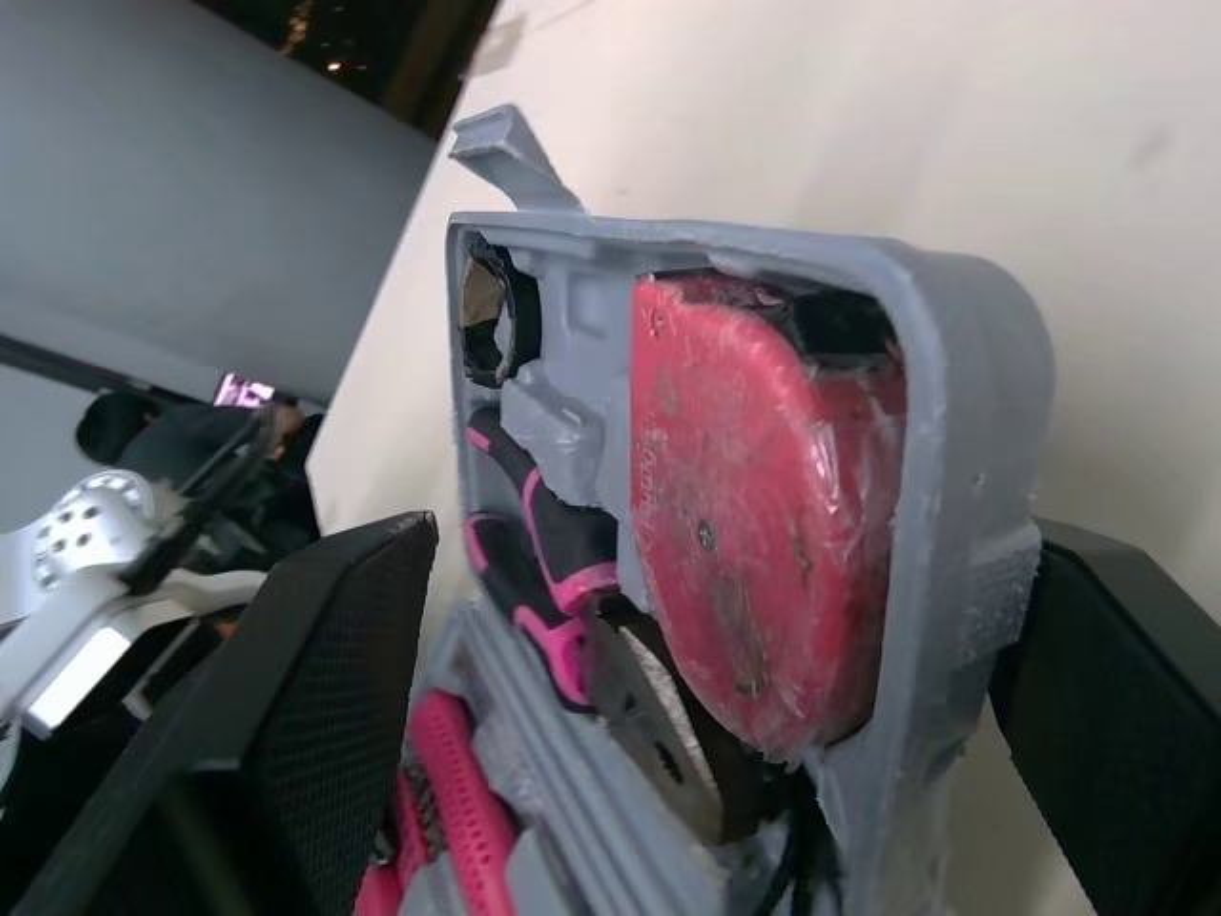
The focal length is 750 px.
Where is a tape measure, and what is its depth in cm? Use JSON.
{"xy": [743, 514], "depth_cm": 8.1}
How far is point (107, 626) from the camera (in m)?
0.213
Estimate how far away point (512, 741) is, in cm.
21.5
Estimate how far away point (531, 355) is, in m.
0.172
